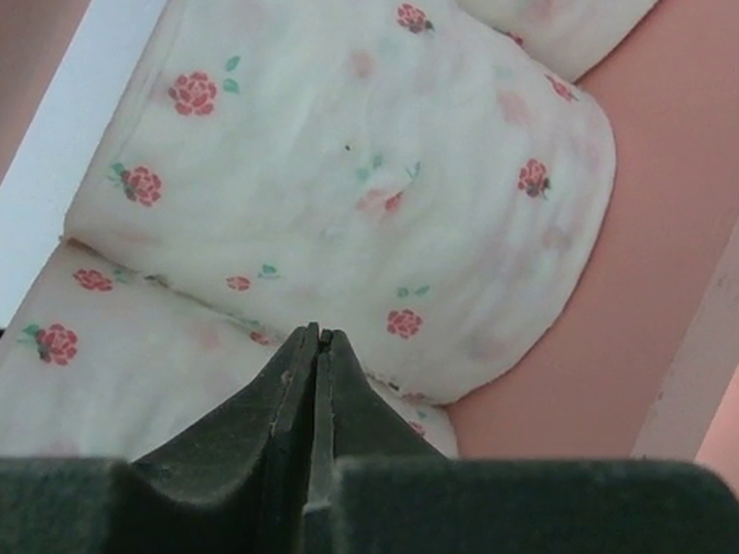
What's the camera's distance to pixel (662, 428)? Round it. ~14 cm.
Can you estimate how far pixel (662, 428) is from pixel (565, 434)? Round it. ~2 cm.
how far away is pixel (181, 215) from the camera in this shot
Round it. ~15 cm.
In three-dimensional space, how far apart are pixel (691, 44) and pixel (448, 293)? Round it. ~9 cm.
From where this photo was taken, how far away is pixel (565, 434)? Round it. ~15 cm.
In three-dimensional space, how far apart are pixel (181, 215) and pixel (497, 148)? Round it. ~8 cm.
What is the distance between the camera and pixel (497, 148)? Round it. ~17 cm.
